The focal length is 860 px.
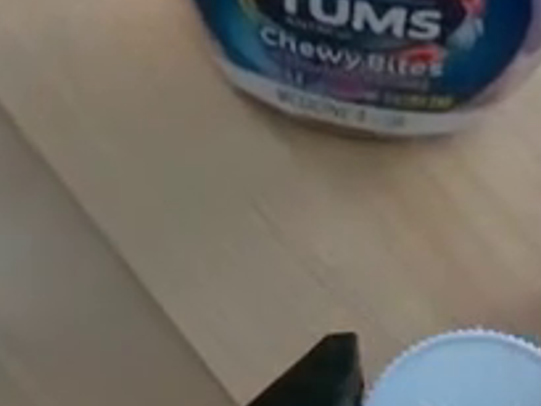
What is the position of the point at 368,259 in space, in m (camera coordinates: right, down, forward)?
(0.020, 0.011, 0.170)

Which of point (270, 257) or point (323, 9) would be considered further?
point (270, 257)

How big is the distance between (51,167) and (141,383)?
0.187 feet

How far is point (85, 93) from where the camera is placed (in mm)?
186

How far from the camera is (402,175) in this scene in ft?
0.582

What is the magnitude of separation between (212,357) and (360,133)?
0.054m

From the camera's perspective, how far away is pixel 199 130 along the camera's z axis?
18.2 cm

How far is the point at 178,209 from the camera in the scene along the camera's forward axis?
175mm

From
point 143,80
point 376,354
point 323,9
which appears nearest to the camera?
point 323,9

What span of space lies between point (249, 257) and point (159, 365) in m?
0.050

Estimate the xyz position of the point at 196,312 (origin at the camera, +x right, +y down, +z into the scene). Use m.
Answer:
(-0.013, 0.021, 0.167)

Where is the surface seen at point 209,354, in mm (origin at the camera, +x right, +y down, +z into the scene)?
(-11, 29, 164)

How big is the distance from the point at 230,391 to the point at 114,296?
0.205 feet

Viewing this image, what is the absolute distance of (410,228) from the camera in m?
0.173

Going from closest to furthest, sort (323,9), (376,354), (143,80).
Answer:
1. (323,9)
2. (376,354)
3. (143,80)

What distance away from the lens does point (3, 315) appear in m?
0.213

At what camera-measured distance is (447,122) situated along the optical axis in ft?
0.555

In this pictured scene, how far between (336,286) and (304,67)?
0.141 feet

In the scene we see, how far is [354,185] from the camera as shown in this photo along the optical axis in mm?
177

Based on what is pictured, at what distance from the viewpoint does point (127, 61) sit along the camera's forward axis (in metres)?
0.189

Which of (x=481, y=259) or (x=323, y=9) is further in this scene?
(x=481, y=259)
